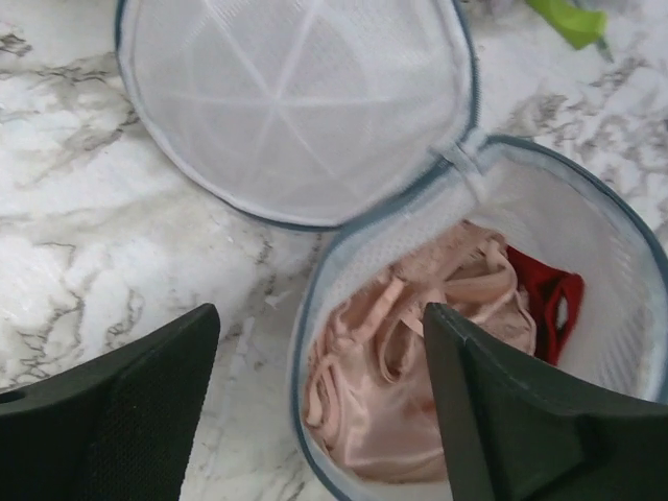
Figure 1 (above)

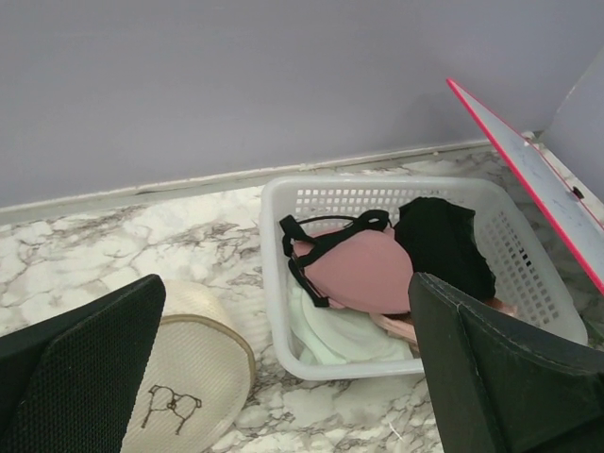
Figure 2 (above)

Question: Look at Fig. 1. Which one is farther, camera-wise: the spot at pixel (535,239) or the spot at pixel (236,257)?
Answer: The spot at pixel (236,257)

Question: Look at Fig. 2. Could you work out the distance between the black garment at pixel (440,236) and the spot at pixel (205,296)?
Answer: About 29.1 centimeters

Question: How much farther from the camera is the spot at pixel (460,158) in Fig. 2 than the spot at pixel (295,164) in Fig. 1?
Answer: 55.7 centimeters

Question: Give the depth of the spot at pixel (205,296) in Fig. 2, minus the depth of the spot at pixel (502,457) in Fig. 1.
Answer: 36.3 centimeters

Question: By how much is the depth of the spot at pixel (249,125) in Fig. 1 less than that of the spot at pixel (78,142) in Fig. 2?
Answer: 32.5 centimeters

